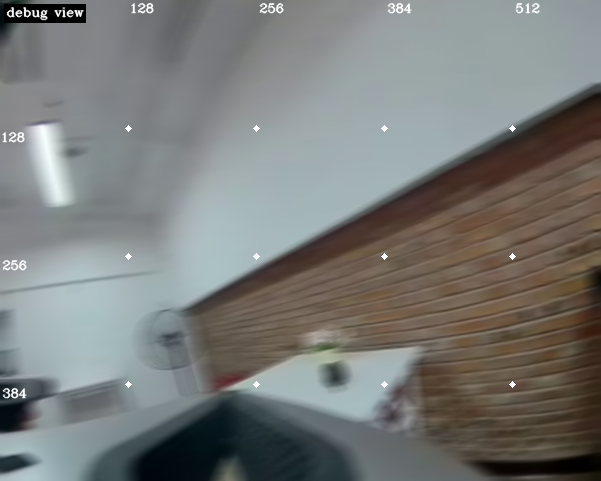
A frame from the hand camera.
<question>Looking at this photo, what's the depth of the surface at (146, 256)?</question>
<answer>2.9 meters</answer>
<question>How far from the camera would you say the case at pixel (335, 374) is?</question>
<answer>0.8 meters</answer>
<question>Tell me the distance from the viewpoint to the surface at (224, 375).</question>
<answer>1.9 meters</answer>
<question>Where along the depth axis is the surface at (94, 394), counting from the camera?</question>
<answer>1.5 meters</answer>
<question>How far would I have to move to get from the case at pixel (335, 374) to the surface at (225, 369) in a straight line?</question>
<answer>2.0 meters</answer>
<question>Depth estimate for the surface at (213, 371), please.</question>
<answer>2.4 meters</answer>
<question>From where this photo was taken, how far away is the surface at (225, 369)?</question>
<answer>2.2 meters</answer>
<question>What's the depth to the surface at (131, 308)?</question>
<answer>2.4 meters</answer>
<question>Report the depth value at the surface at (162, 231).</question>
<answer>3.1 meters</answer>
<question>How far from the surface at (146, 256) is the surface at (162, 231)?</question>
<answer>0.5 meters</answer>
